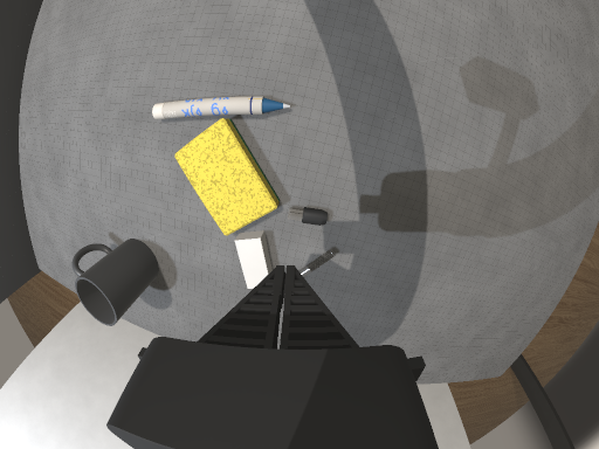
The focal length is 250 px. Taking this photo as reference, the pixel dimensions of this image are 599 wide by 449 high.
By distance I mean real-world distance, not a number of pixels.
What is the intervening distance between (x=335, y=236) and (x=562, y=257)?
0.446 meters

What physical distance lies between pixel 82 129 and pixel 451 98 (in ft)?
1.546

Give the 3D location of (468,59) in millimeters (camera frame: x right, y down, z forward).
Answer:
(188, -184, 184)

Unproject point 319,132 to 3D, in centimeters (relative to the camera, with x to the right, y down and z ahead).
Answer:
(2.0, -9.1, 23.1)

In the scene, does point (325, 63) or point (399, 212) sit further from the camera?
point (399, 212)

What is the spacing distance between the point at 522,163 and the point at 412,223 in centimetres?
18.3

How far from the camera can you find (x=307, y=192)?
255 millimetres

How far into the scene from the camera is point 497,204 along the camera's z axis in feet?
0.796

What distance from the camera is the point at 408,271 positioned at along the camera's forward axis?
28.4 cm

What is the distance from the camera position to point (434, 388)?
56.6cm

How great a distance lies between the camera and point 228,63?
8.18 inches

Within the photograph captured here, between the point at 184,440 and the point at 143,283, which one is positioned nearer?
the point at 184,440

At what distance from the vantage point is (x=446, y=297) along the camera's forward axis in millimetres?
297

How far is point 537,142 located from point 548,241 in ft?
0.561

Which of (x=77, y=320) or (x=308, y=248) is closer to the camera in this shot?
(x=308, y=248)

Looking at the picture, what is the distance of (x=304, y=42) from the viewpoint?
19.7 cm

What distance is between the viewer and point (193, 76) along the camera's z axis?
0.699ft

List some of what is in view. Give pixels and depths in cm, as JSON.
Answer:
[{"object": "plug", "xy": [308, 215], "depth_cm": 24.9}, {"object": "bolt", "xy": [317, 262], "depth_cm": 27.2}, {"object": "marker", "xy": [217, 106], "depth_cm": 20.9}, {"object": "sponge", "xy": [227, 177], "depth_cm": 22.9}, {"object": "block", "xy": [253, 256], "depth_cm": 26.3}, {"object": "mug", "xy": [115, 278], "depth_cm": 22.2}]
